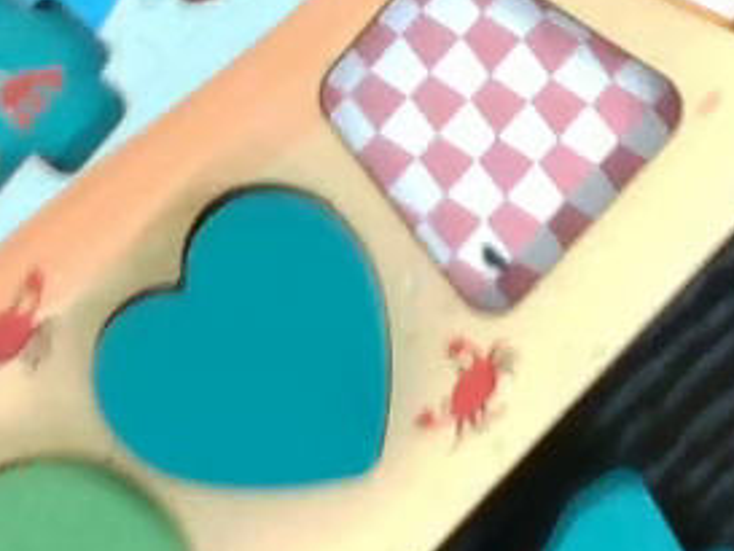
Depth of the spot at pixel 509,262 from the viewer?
185mm
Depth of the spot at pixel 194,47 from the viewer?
186mm
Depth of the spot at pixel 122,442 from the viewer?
186mm
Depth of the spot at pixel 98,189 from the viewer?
188mm
